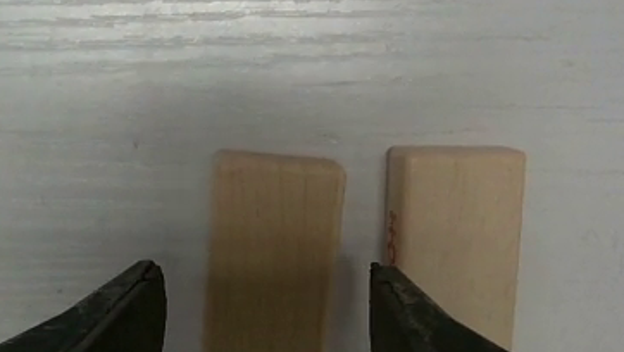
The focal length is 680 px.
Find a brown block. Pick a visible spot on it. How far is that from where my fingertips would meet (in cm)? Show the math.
Where the fingertips would meet: pixel (264, 279), depth ≈ 14.9 cm
Brown block: pixel (276, 204), depth ≈ 15.2 cm
Forward = object depth − fingertip depth = 15.2 − 14.9 = 0.3 cm
Right of the fingertips ≈ 0.3 cm
Down from the fingertips ≈ -1.6 cm
Total distance = √(forward² + right² + down²) = √(0.3² + 0.3² + (-1.6)²) = 1.7 cm
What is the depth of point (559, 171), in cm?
17.3
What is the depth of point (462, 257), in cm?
16.0
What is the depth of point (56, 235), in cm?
16.2
